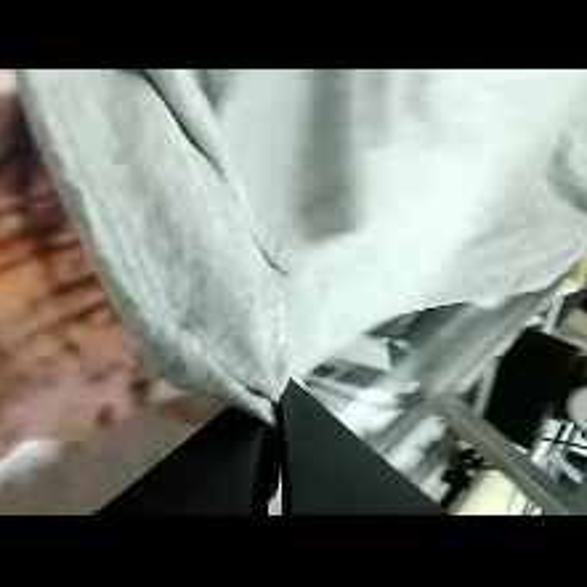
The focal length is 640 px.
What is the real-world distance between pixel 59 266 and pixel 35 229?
19 millimetres

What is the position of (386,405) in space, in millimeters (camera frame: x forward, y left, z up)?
(576, -84, -100)

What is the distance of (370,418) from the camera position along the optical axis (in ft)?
1.830

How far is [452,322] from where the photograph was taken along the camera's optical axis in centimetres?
63.4

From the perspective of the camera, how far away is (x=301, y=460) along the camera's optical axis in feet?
0.419

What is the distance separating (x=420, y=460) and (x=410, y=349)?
0.200m

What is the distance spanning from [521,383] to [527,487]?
0.197m

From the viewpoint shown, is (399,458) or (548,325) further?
(548,325)

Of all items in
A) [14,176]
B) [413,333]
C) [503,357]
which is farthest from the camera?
[503,357]

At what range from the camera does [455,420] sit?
627 millimetres

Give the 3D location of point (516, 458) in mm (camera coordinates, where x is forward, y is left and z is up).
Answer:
(592, -205, -152)

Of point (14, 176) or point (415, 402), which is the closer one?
point (14, 176)

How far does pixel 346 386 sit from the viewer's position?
19.41 inches

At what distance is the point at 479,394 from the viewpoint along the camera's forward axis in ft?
2.494

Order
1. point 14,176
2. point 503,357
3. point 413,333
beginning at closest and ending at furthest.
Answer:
point 14,176
point 413,333
point 503,357

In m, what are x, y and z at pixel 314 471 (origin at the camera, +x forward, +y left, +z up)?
(0.124, -0.004, -0.035)

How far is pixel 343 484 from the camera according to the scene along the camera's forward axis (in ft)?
0.381

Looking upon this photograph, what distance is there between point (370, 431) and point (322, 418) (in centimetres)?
44.3

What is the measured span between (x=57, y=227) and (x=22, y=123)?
4.2cm

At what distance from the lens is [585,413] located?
716 millimetres

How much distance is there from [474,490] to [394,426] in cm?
32.9

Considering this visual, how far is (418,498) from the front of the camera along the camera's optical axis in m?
0.111
